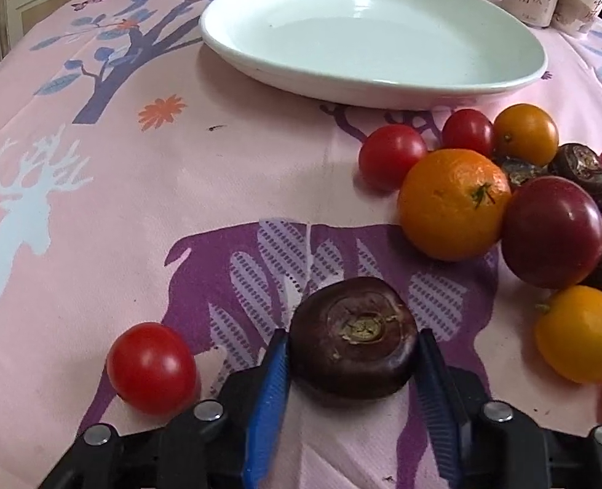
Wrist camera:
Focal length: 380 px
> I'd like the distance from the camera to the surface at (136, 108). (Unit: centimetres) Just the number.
21.9
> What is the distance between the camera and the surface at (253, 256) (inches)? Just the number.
6.1
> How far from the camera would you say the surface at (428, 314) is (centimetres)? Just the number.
13.5
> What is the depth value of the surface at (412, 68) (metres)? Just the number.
0.231
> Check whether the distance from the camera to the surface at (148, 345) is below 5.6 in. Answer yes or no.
yes
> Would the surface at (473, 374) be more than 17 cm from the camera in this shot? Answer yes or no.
no
